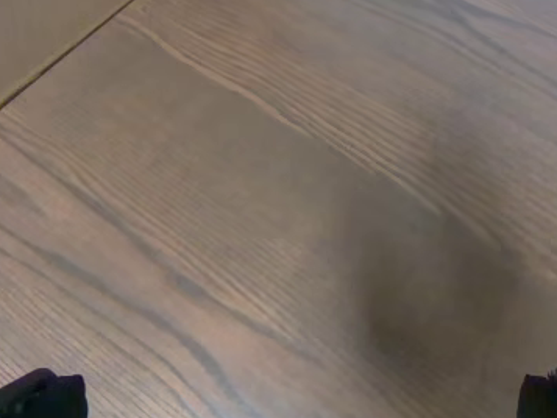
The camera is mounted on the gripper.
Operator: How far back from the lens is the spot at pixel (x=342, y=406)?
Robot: ~40.6cm
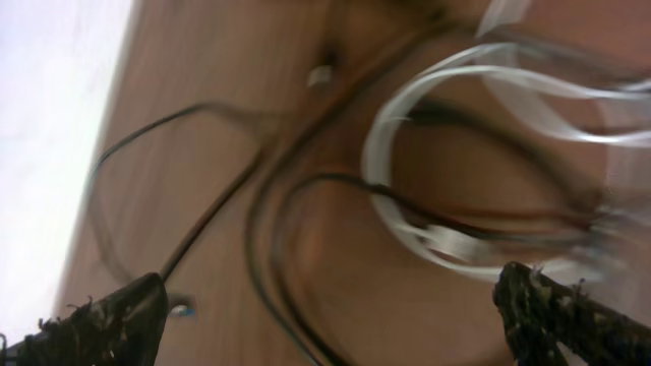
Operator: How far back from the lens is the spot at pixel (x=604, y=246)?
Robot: ~14.7cm
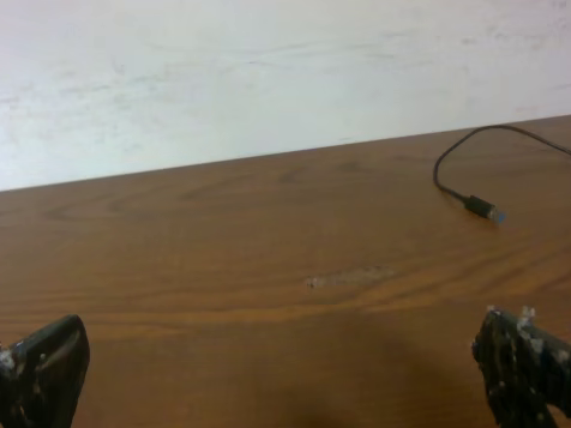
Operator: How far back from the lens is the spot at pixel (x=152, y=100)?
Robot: ~56.2cm
